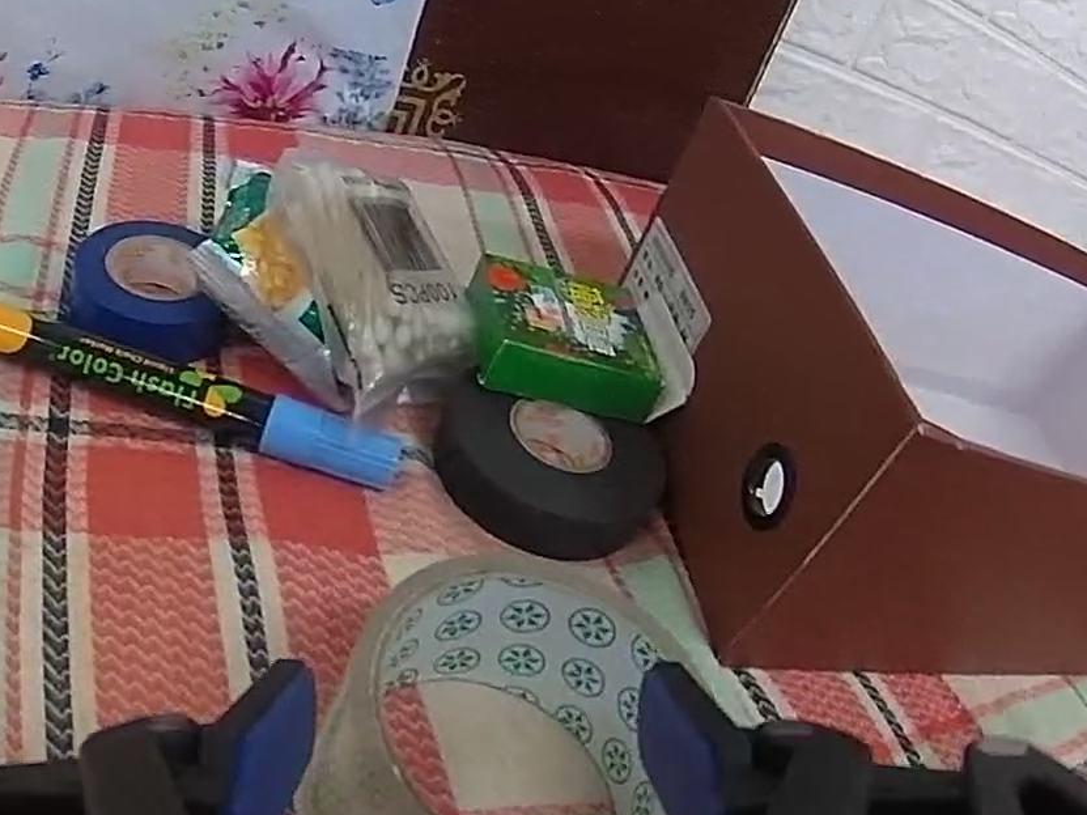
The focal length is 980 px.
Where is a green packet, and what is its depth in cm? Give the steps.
Position in the image: (568, 334)
Endpoints: (473, 318), (657, 359)
Size in the image = sqrt((657 - 473)^2 + (359 - 318)^2) = 189 px
Actual size ≈ 6.3 cm
Distance from the camera = focal length * actual size / size in the image = 980 * 6.3 / 189 = 32.7 cm
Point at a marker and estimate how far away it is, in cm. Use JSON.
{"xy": [189, 397], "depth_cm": 27.0}
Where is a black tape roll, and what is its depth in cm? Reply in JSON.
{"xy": [551, 465], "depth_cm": 29.8}
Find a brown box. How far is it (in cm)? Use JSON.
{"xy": [960, 451], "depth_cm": 21.8}
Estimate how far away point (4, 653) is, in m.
0.20
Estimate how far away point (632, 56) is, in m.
0.48
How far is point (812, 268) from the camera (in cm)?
26.4
